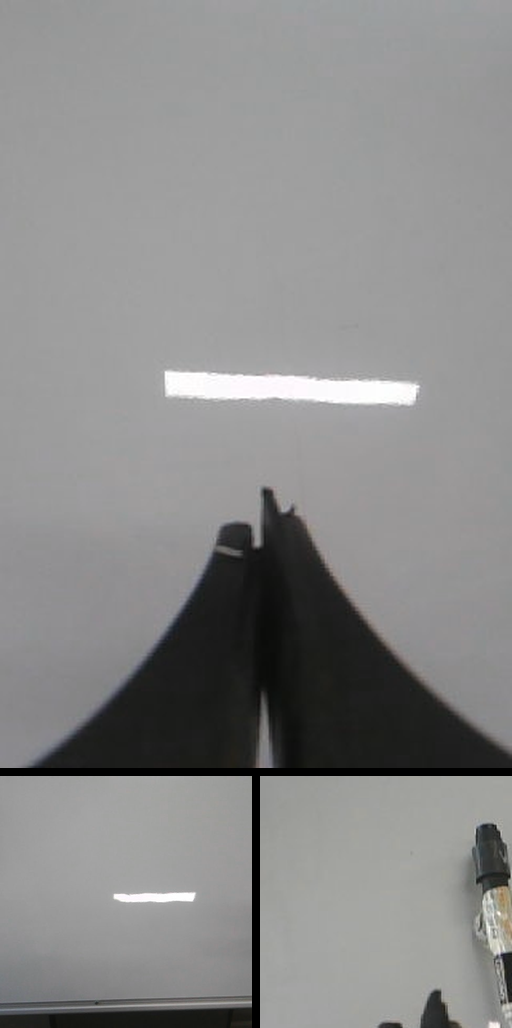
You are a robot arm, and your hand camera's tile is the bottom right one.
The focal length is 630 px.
Q: Tell me the distance between the camera and the marker pen at x=498, y=933. Measure in centimeters. Return JSON.
A: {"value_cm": 35.2}
Q: What is the depth value of the spot at pixel x=417, y=1024? Measure in centimeters. Return JSON.
A: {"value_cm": 36.8}
Q: Quick one: depth of the spot at pixel x=398, y=793? Measure in centimeters. Return JSON.
A: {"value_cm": 41.4}
Q: distance from camera to the spot at pixel x=361, y=781? Measure in centimeters. Return JSON.
A: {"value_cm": 41.9}
